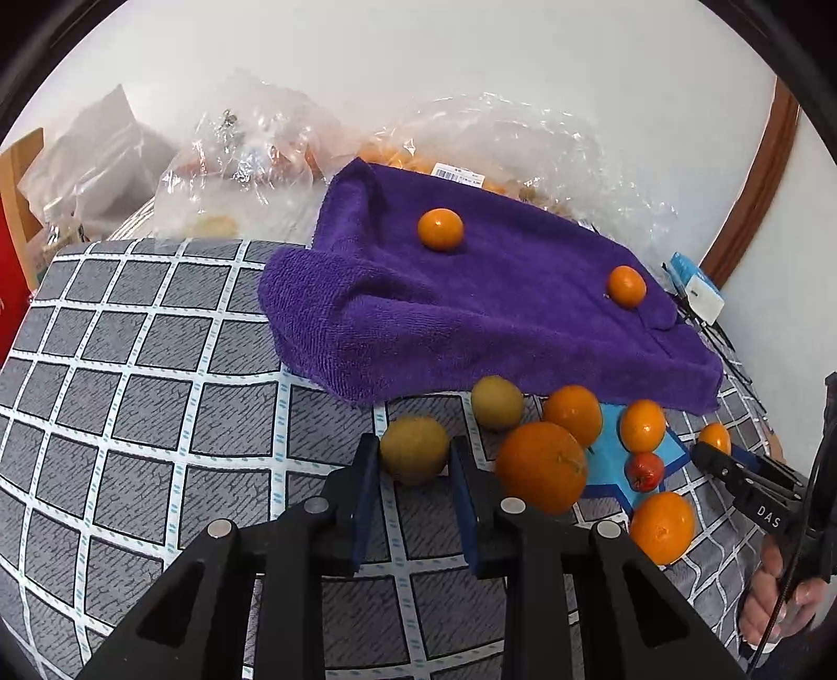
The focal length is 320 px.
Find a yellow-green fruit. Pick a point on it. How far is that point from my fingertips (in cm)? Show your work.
Where the fingertips would meet: at (412, 446), depth ≈ 13.1 cm
Yellow-green fruit: at (413, 459), depth ≈ 10.7 cm
Forward = object depth − fingertip depth = 10.7 − 13.1 = -2.4 cm
Right of the fingertips ≈ 0.0 cm
Down from the fingertips ≈ -0.2 cm
Distance = √(forward² + right² + down²) = √((-2.4)² + 0.0² + (-0.2)²) = 2.4 cm
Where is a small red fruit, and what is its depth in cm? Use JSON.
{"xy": [645, 470], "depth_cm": 13.2}
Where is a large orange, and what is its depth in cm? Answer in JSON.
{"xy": [541, 466], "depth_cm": 10.7}
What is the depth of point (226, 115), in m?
0.195
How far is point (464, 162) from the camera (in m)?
0.323
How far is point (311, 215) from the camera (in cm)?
23.1
